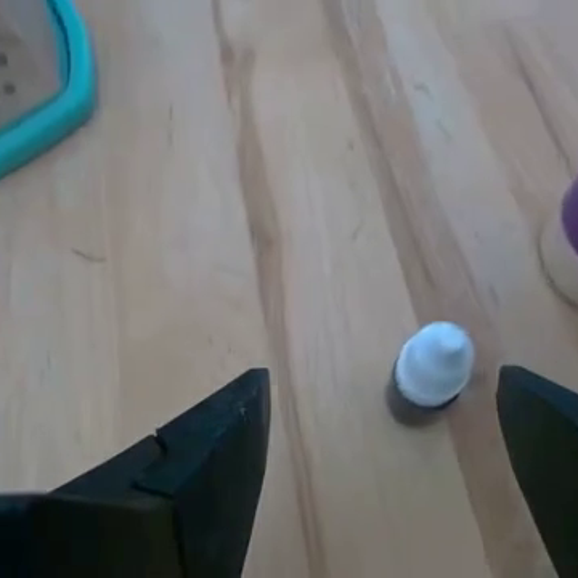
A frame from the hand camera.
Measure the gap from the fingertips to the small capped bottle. 1.5 centimeters.
